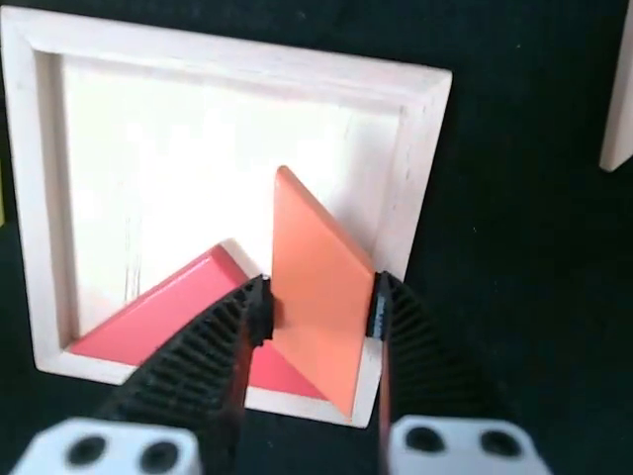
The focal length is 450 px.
What is the depth value of the point at 301,315? In inches, please.
approximately 5.0 inches
Which object has the greater depth, the point at 337,447 or the point at 172,223?
the point at 337,447
What distance is the point at 438,112 from the camera at? In inches, please.
approximately 4.9 inches
